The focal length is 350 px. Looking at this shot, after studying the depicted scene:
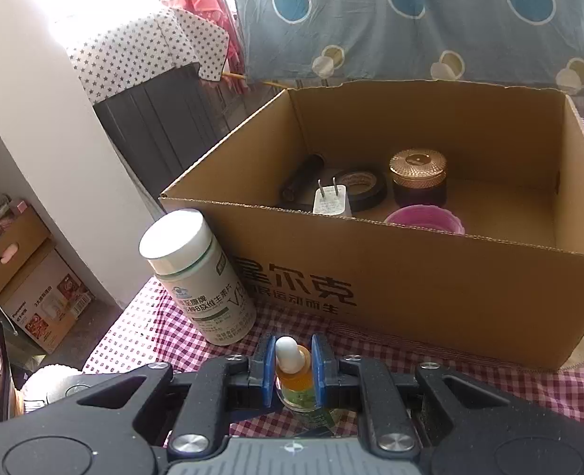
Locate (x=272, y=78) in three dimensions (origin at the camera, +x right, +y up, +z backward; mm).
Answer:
(-95, 795, -1634)

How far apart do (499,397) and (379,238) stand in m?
0.11

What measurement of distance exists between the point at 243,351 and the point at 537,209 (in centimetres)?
29.1

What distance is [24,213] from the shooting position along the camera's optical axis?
0.75m

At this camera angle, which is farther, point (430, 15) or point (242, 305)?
point (430, 15)

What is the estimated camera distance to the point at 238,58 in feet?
5.44

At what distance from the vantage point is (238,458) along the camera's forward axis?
0.169 ft

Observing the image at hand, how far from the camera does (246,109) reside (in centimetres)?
174.7

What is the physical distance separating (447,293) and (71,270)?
116.0 centimetres

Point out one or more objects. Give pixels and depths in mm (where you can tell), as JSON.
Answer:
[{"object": "dark tube", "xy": [303, 176], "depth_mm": 387}, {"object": "pink lid", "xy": [424, 221]}, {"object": "white plug", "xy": [329, 201], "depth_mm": 286}, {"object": "box", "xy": [438, 285], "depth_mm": 170}, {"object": "black tape roll", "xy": [364, 183], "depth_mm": 353}, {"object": "gold-lidded jar", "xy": [419, 176], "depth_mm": 287}]

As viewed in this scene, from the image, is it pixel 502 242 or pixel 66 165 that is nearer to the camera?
pixel 502 242

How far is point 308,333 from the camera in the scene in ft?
0.82

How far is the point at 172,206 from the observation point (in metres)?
0.25

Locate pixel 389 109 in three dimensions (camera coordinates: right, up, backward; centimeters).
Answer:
(9.6, 12.8, -32.4)

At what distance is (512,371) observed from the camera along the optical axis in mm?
181

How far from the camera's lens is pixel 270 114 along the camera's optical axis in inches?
13.63

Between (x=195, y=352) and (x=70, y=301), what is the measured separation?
0.99m

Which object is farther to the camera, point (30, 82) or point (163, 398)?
point (30, 82)
